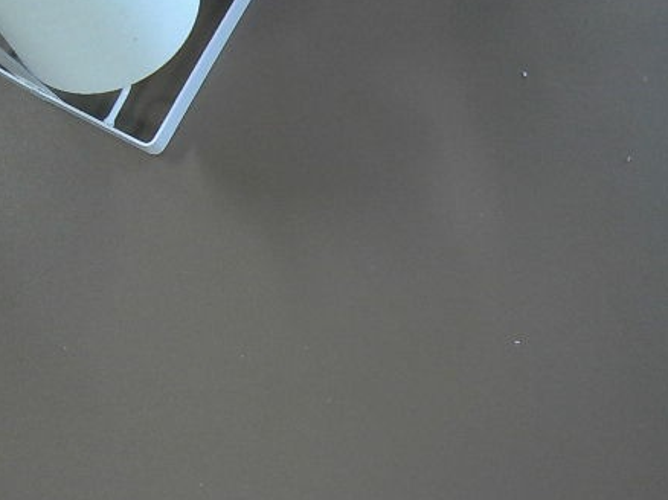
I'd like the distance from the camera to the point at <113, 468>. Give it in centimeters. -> 33.2
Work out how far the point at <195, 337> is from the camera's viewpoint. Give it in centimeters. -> 34.0
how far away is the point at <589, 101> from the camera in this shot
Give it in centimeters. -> 35.0
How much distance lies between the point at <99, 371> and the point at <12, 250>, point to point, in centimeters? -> 7.4
